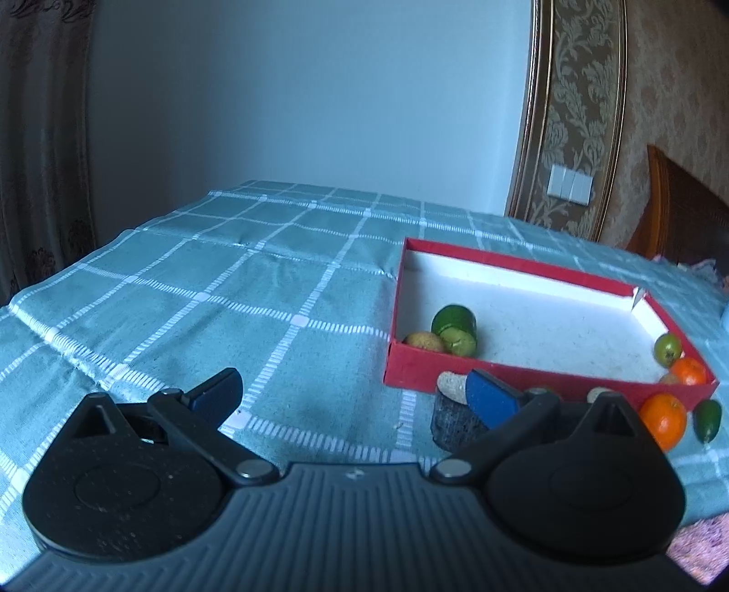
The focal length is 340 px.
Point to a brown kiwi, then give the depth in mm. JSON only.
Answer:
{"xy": [424, 342], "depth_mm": 202}

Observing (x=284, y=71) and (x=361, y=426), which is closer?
(x=361, y=426)

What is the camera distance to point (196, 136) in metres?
0.78

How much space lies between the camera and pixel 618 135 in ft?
2.48

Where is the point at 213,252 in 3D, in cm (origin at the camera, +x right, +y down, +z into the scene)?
(-15.4, -3.9, 34.7)

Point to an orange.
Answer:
[690,371]

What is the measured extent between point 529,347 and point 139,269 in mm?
375

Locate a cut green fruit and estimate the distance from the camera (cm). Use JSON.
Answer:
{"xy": [456, 328], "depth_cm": 21.6}

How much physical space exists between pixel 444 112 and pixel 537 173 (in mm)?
305

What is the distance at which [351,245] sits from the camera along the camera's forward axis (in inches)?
16.19

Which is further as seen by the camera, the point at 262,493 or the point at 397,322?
the point at 397,322

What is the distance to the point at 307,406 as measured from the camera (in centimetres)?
18.4

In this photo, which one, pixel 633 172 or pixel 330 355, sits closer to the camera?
pixel 330 355

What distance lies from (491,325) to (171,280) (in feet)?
0.96

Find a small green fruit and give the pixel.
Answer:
(706, 419)

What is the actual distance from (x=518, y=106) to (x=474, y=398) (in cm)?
90.3

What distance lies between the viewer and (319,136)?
81.2cm

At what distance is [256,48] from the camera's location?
68.6 centimetres

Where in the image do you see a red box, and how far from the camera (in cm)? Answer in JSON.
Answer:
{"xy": [523, 380], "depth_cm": 17.8}

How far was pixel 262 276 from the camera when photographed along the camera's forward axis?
316 millimetres

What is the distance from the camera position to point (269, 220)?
46.0cm

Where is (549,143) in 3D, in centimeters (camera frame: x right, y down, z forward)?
(54.0, -40.3, 76.6)
